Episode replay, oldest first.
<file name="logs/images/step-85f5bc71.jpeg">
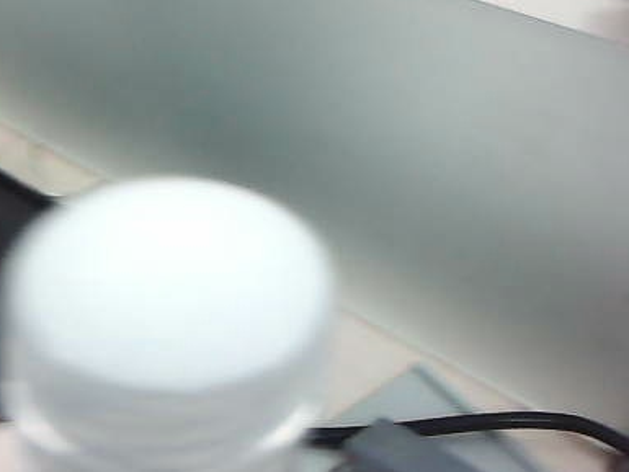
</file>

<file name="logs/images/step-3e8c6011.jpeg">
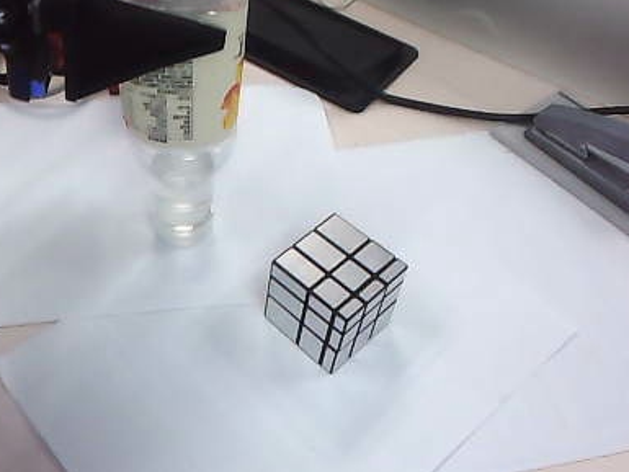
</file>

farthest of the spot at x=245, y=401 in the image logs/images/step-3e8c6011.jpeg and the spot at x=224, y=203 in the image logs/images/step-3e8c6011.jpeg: spot at x=224, y=203 in the image logs/images/step-3e8c6011.jpeg
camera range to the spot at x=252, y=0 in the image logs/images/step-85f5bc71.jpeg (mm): 308
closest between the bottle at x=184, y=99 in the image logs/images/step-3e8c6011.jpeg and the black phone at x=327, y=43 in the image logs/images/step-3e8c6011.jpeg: bottle
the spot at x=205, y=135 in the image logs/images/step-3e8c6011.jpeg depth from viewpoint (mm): 394
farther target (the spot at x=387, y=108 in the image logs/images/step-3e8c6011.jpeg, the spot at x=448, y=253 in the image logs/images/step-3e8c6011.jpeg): spot at x=387, y=108 in the image logs/images/step-3e8c6011.jpeg
